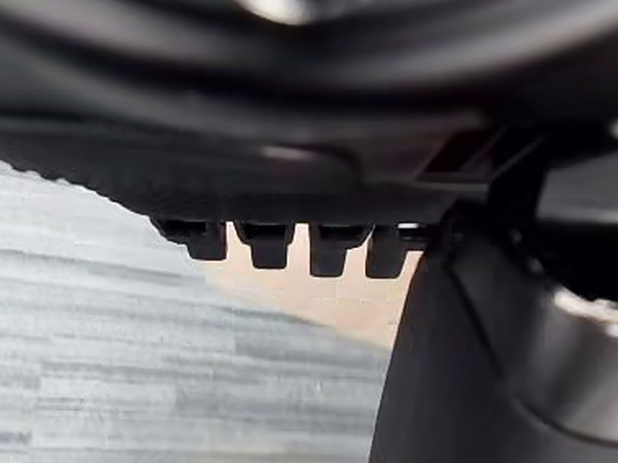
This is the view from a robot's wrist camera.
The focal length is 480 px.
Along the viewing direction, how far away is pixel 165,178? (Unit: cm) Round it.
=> 7
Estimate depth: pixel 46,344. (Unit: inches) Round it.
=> 22
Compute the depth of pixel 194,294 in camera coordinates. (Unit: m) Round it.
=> 0.65
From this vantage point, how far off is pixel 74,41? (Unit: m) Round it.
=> 0.05
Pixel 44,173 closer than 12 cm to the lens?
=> yes
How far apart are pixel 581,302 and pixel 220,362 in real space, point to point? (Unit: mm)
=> 618
